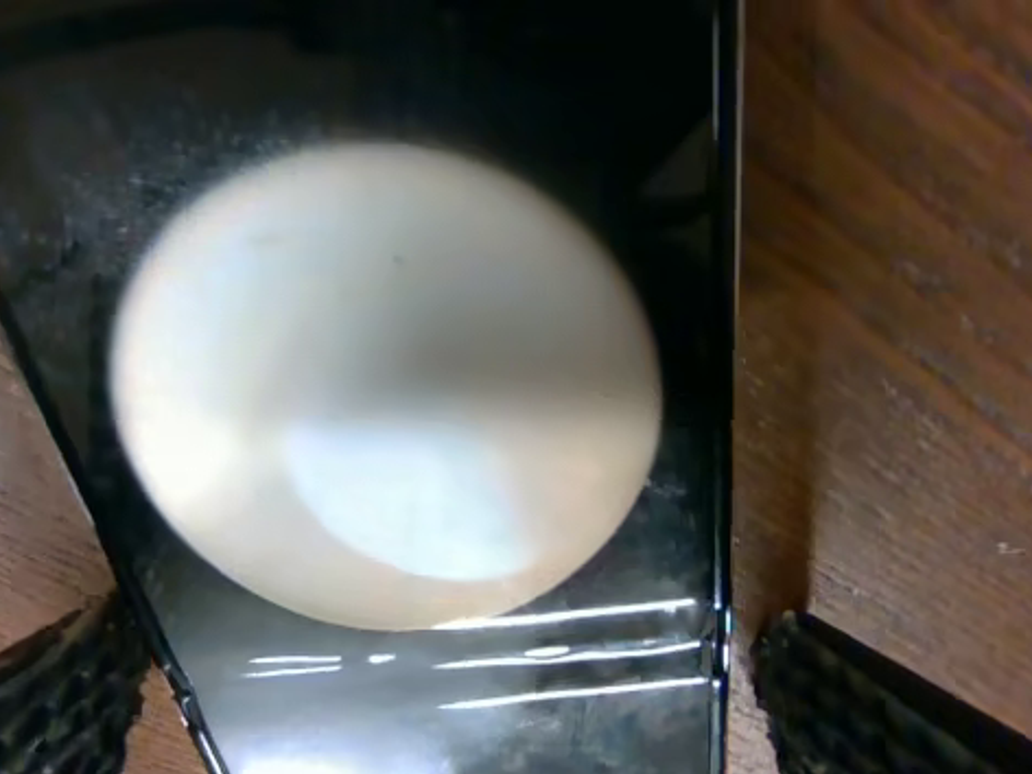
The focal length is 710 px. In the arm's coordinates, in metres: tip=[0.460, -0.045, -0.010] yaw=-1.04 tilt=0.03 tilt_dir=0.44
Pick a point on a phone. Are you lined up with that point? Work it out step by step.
Phone: at (390, 416)
Where the gripper would land: (460, 646)
Error right in the picture ≈ -0.007 m
Error up in the picture ≈ 0.040 m
Picture right, in the arm's axes = (cos(yaw), sin(yaw)) = (cos(-1.04), sin(-1.04)) = (0.506, -0.862)
Picture up, in the arm's axes = (-sin(yaw), cos(yaw)) = (0.862, 0.506)
Move = error right × picture right + error up × picture up = -0.007 × (0.506, -0.862) + 0.040 × (0.862, 0.506) = (0.031, 0.026) m
Goal = tip + move = (0.460, -0.045) + (0.031, 0.026) = (0.491, -0.019) m
Length of the move = √(0.031² + 0.026²) = 0.040 m
Lined up (within 0.02 m)? 0.040 ≥ 0.02, so no
